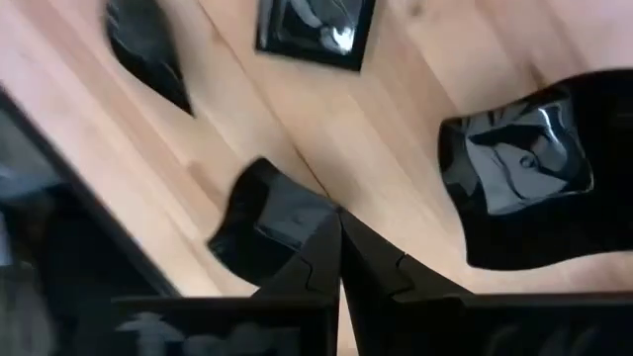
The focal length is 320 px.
Would the gripper still be short of the glossy black teardrop plate at x=136, y=25 after advancing 19 centimetres in the direction it points?
(1) No
(2) Yes
(1)
Would the gripper still be short of the black mini plate at x=311, y=30 after advancing 20 centimetres in the direction it points?
(1) Yes
(2) No
(2)
Tell me how to nudge the arm so it's aiming right at the black mini plate at x=311, y=30.
(1) left by 1.2 centimetres, down by 6.9 centimetres
(2) left by 1.2 centimetres, up by 6.9 centimetres
(2)
Do I correct left or right to get aligned with the glossy black teardrop plate at x=136, y=25?
(1) right
(2) left
(2)
